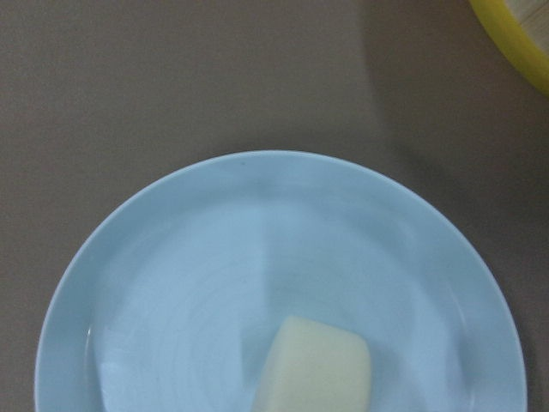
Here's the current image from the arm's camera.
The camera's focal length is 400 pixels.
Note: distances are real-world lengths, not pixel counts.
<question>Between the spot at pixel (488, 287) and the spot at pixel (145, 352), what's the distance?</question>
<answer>approximately 0.138 m</answer>
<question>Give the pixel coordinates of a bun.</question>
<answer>(317, 365)</answer>
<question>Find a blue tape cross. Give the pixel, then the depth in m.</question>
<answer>I can't spot any blue tape cross.</answer>
